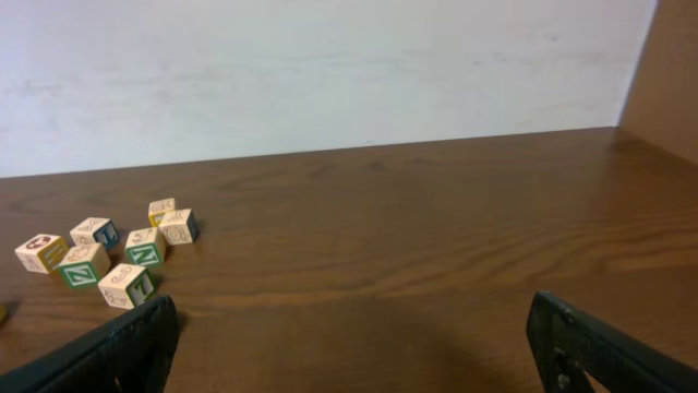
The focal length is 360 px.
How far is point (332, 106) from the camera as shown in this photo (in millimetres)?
579

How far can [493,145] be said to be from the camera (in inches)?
23.57

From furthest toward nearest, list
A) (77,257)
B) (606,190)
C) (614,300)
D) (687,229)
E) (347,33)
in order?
(347,33)
(606,190)
(687,229)
(77,257)
(614,300)

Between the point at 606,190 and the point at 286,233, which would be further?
the point at 606,190

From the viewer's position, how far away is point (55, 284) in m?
0.361

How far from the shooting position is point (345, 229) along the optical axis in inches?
16.41

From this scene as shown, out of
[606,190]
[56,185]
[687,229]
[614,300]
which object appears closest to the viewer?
[614,300]

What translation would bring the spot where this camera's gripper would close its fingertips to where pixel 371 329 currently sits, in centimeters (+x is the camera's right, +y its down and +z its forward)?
(2.2, 7.7, 19.9)

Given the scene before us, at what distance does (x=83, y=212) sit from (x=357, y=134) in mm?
420

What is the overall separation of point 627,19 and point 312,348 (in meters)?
0.671

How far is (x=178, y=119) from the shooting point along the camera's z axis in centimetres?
56.9

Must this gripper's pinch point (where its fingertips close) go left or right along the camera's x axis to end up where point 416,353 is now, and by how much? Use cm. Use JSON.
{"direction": "right", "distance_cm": 5.5}

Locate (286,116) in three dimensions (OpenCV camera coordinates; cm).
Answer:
(-9.7, -12.9, 58.1)

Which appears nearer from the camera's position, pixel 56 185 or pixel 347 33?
pixel 347 33

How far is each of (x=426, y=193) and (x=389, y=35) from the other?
0.816ft

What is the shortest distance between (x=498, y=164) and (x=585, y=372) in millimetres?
505

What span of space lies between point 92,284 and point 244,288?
0.526 feet

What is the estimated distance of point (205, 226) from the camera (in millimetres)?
437

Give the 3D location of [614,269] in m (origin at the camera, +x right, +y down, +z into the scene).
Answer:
(0.258, 0.071, 0.336)

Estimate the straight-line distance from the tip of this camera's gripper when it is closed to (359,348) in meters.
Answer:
0.204

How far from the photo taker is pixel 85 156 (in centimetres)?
58.7

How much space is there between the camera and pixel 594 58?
576 millimetres

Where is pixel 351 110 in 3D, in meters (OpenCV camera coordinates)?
(0.010, -0.138, 0.585)

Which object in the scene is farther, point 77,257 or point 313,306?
point 77,257

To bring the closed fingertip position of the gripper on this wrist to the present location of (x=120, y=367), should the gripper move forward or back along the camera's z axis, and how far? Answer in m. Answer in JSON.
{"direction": "back", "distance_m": 0.021}

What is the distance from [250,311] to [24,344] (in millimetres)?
190

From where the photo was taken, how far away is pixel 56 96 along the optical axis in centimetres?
53.6
